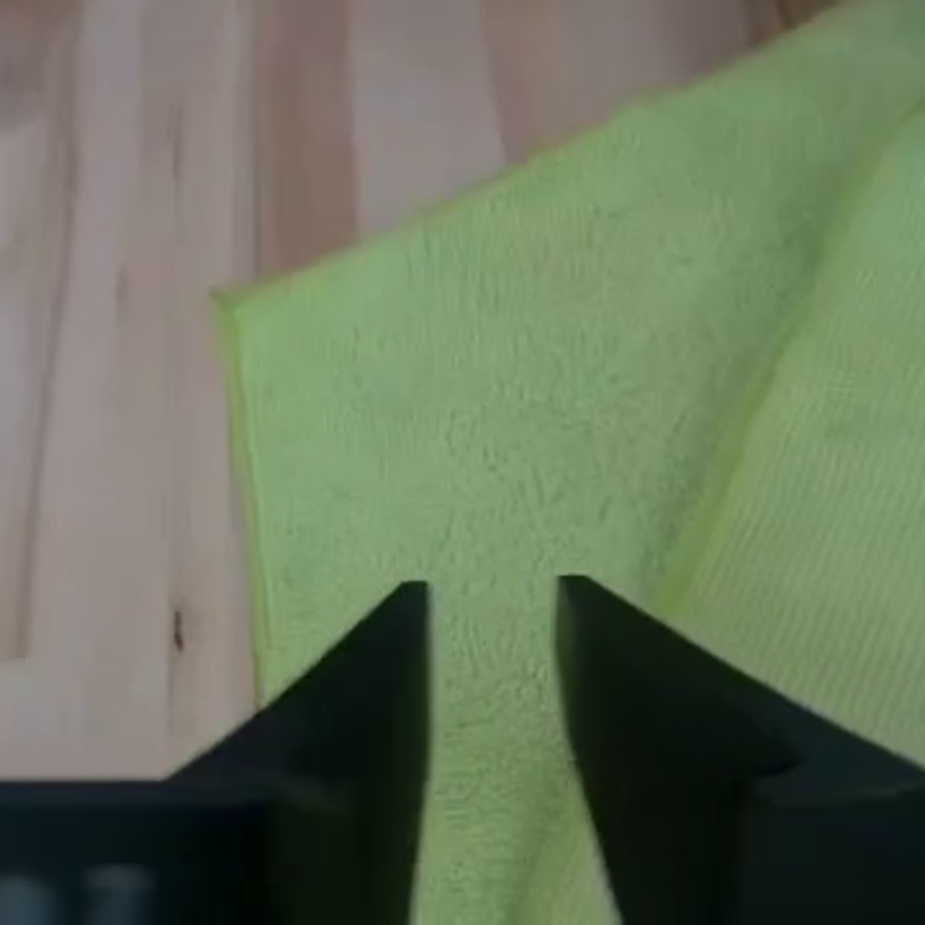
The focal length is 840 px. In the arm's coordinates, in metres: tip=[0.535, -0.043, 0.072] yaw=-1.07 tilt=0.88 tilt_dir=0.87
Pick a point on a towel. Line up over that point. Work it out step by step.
Towel: pixel (782, 371)
Where the gripper would land: (602, 704)
Error right in the picture ≈ 0.045 m
Error up in the picture ≈ 0.064 m
Picture right, in the arm's axes = (cos(yaw), sin(yaw)) = (cos(-1.07), sin(-1.07)) = (0.480, -0.877)
Picture up, in the arm's axes = (-sin(yaw), cos(yaw)) = (0.877, 0.480)
Move = error right × picture right + error up × picture up = 0.045 × (0.480, -0.877) + 0.064 × (0.877, 0.480) = (0.078, -0.009) m
New position = tip + move = (0.535, -0.043) + (0.078, -0.009) = (0.613, -0.052) m
Distance to move = √(0.078² + (-0.009)²) = 0.079 m
Lined up already (within 0.02 m)? 0.079 ≥ 0.02, so no
